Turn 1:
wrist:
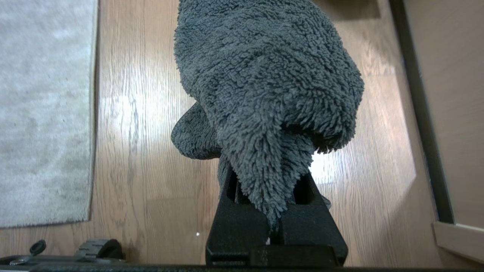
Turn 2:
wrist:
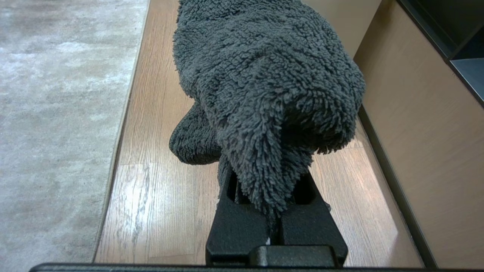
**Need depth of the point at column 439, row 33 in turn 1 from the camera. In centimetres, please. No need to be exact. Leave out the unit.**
59

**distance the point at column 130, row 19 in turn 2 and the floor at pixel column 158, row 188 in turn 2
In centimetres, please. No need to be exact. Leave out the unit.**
97

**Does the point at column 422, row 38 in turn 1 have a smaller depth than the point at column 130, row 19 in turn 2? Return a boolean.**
true

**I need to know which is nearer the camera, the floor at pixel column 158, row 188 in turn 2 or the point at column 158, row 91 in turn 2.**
floor at pixel column 158, row 188 in turn 2

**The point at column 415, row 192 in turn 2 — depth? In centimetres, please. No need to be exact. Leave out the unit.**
69

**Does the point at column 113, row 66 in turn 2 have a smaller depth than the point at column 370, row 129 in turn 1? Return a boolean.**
false

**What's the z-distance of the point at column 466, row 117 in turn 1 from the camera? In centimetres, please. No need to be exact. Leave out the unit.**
54

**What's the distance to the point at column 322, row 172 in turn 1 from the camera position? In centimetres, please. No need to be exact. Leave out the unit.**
66

